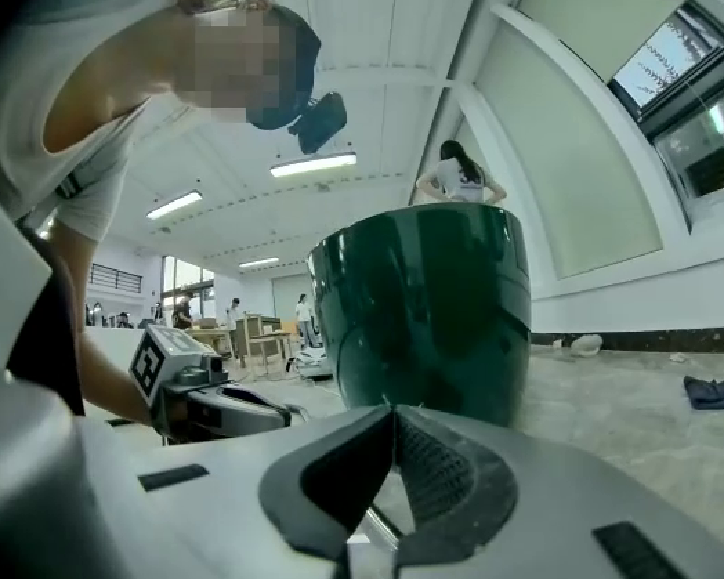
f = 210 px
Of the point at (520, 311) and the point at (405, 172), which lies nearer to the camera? the point at (520, 311)
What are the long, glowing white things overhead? Ceiling lights
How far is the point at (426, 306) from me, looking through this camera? approximately 0.32 meters
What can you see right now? A large glossy dark green pot stands in front of my gripper, with a person in a cap leaning in on the left and other people further back in a bright room.
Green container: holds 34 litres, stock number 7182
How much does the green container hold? The green container holds 34 litres.
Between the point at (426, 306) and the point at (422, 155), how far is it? approximately 3.35 meters
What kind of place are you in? A large indoor workshop-like room
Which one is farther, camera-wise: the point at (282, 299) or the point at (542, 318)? the point at (282, 299)
